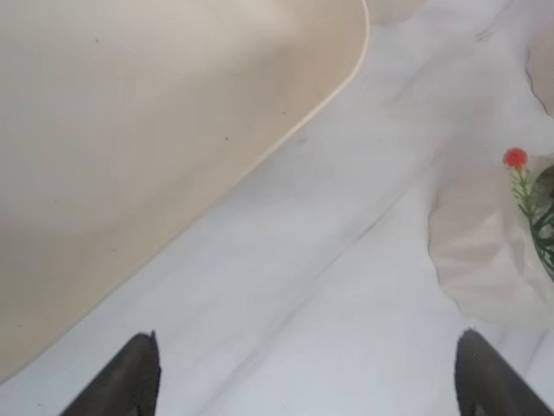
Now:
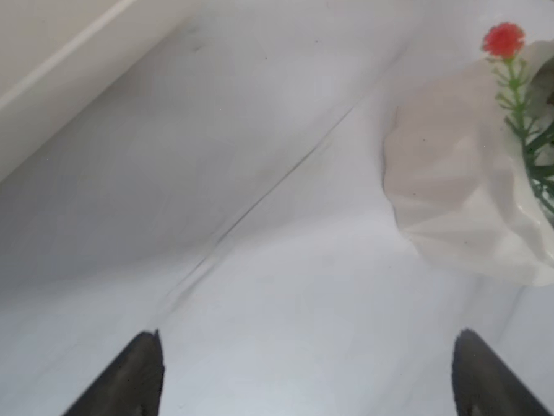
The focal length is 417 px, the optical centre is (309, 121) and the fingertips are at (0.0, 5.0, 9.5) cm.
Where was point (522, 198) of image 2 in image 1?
[531, 258]
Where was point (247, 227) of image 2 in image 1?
[330, 274]
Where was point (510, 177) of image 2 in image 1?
[522, 244]
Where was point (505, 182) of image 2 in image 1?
[519, 247]
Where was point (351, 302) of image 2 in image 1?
[402, 340]
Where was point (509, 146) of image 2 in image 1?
[521, 223]
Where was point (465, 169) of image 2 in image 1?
[491, 237]
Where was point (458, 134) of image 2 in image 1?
[485, 213]
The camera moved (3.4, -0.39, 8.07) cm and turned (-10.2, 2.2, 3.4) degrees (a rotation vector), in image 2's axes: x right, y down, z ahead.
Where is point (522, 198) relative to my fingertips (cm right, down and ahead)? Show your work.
Match in image 1: (531, 258)
Lens distortion: small, but non-square pixels can throw off triangulation
Depth: about 12.9 cm
Right of the camera: about 6.6 cm
Down from the camera: about 2.2 cm
From the fingertips = (right, down, depth) - fingertips = (6.6, 2.2, 12.9) - (0.0, 5.0, 9.5) = (6.6, -2.8, 3.4) cm
Between the fingers? no
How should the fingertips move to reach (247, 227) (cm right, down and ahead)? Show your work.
Match in image 1: (330, 274)
Lens distortion: small
With the camera's turn undone = (330, 274) rotated by (10.2, -2.2, -3.4) degrees = (320, 193)
Parallax in x = 320 - 247 = 73 px
Pixels from centre = 320 - 309 = 11 px
Depth = (focal length * move right - pixels from centre * move ahead) / parallax = (417 * 3.4 - 11 * 8.07) / 73 = (1417.8 - 88.77) / 73 = 1329.03 / 73 = 18.2 cm
Right of the camera: about -2.7 cm
Down from the camera: about 4.3 cm
From the fingertips = (right, down, depth) - fingertips = (-2.7, 4.3, 18.2) - (0.0, 5.0, 9.5) = (-2.7, -0.7, 8.7) cm
Between the fingers? no
